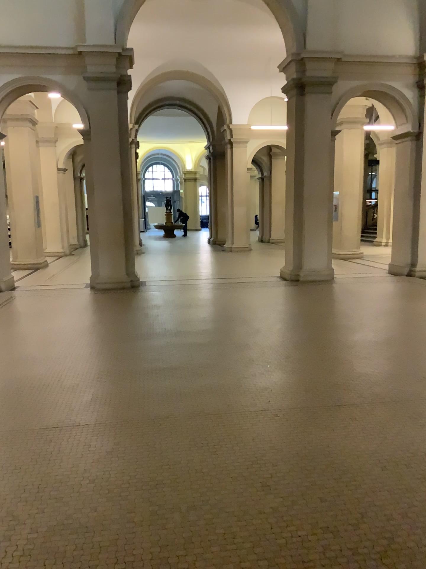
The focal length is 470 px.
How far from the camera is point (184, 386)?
413cm

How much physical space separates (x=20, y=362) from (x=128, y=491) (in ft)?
8.55

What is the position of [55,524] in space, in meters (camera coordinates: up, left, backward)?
(-1.22, 0.78, -2.34)

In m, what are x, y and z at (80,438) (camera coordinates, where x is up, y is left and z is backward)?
(-1.09, 0.91, -3.23)

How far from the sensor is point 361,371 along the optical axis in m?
4.38

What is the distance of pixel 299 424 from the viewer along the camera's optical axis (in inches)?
134

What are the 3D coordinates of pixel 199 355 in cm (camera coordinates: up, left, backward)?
(-80, 13, -488)

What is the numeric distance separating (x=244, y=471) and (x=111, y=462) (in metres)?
0.82

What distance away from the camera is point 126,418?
3535 mm

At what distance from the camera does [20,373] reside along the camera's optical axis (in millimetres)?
4449

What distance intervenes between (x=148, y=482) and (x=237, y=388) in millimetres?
1513

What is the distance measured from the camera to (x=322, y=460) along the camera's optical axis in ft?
9.55

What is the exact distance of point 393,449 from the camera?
9.91 feet

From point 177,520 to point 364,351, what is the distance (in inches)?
121

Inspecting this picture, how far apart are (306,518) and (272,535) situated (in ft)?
0.73

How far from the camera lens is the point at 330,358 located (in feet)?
15.5

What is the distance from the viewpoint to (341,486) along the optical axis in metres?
2.62
